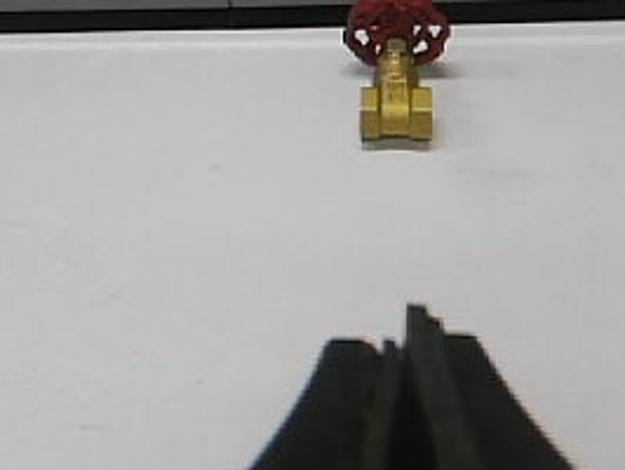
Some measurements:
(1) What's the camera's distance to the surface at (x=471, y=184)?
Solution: It's roughly 20.5 inches from the lens.
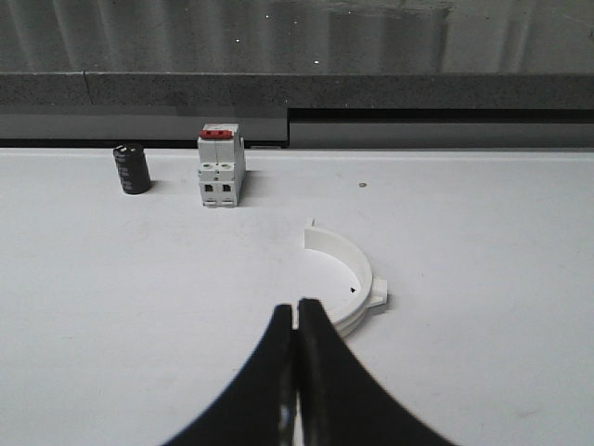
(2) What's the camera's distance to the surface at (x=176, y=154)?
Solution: It's roughly 22.1 inches from the lens.
